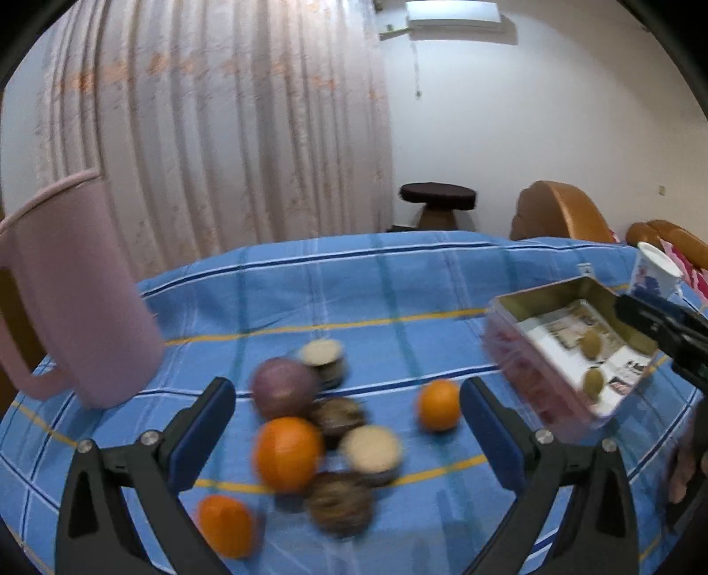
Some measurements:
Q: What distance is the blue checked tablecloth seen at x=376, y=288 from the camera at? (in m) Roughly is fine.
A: 0.28 metres.
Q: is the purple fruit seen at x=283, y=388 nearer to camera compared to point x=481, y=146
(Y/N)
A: Y.
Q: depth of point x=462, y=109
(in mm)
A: 1730 millimetres.
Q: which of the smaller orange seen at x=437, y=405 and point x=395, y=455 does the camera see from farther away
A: The smaller orange seen at x=437, y=405.
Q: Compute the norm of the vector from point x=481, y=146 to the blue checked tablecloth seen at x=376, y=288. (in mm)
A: 2356 millimetres.
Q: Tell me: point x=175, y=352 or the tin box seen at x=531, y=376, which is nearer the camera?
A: The tin box seen at x=531, y=376.
